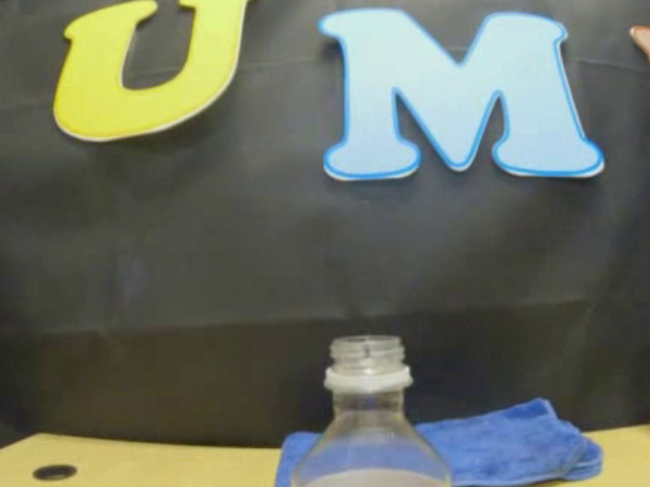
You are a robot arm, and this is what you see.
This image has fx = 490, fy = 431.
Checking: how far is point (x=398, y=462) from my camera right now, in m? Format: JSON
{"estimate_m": 0.149}
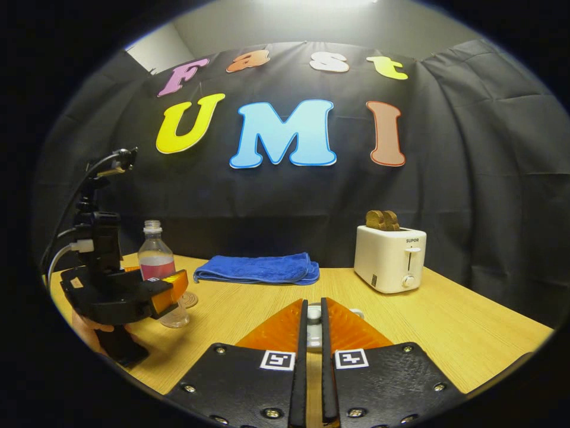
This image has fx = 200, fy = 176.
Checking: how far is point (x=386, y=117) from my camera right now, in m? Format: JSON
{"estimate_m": 0.576}
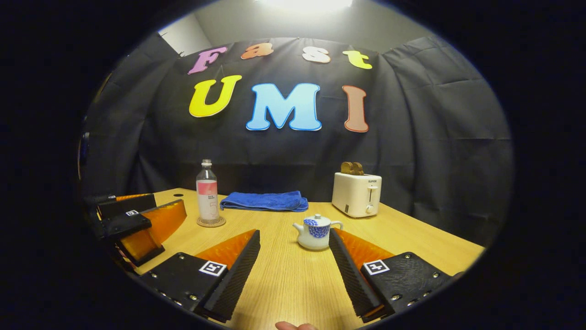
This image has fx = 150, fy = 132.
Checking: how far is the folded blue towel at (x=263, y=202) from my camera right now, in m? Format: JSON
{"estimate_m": 0.556}
